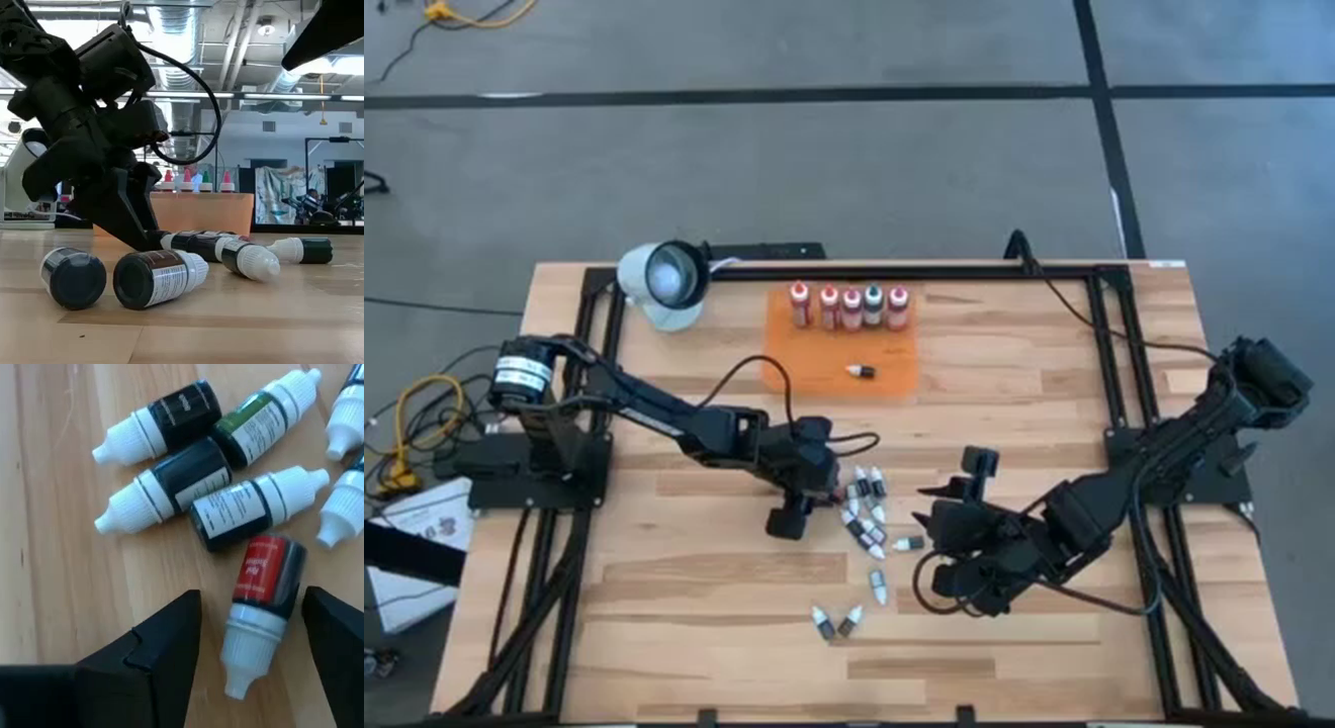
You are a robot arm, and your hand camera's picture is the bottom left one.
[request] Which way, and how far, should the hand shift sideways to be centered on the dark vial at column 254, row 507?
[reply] 0.2 cm left.
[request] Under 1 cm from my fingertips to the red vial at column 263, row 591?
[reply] Nope.
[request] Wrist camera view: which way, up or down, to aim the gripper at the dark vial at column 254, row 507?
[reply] Up.
